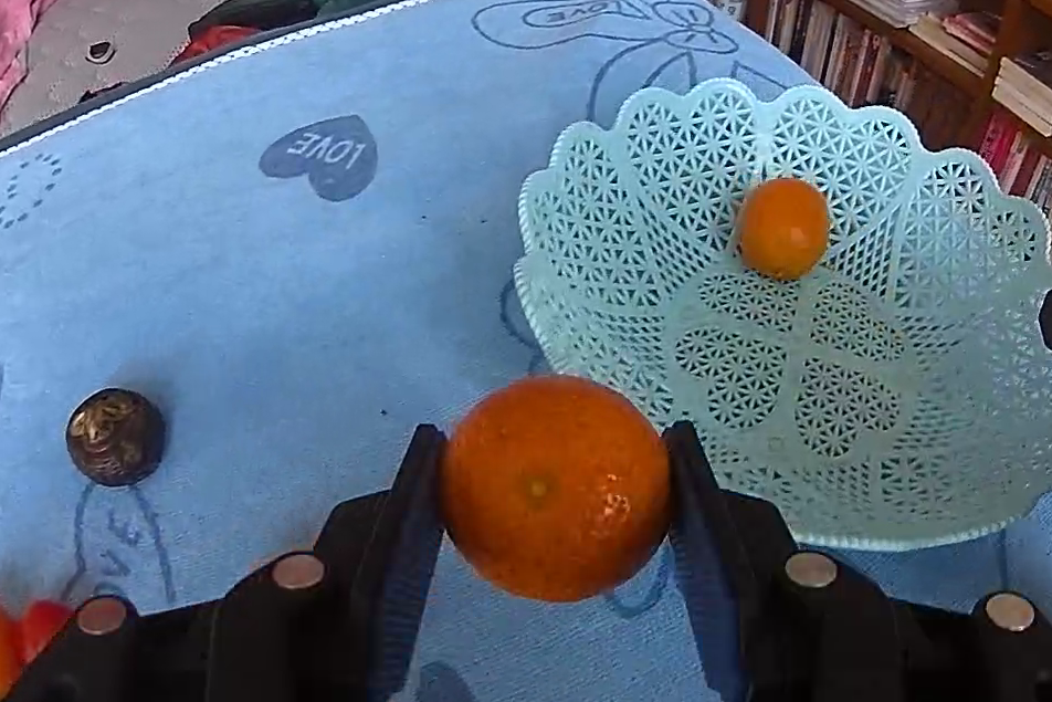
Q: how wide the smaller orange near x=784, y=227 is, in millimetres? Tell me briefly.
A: Best guess: 40 mm.
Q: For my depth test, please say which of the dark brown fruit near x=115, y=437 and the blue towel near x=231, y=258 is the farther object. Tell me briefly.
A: Farther: the blue towel
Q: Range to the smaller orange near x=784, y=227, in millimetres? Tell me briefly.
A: Around 265 mm.
